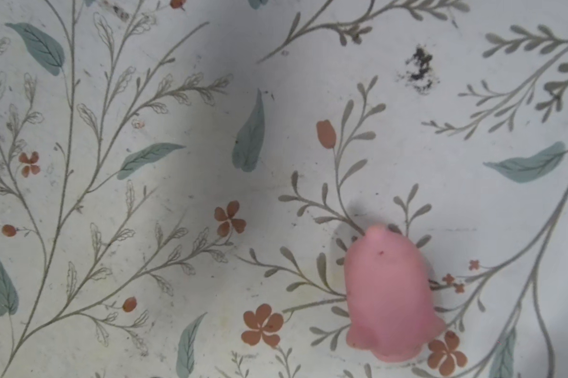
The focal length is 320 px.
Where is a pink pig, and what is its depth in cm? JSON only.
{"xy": [385, 296], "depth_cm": 10.7}
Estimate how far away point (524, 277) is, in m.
0.12
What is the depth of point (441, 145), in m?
0.13
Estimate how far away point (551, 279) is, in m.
0.12
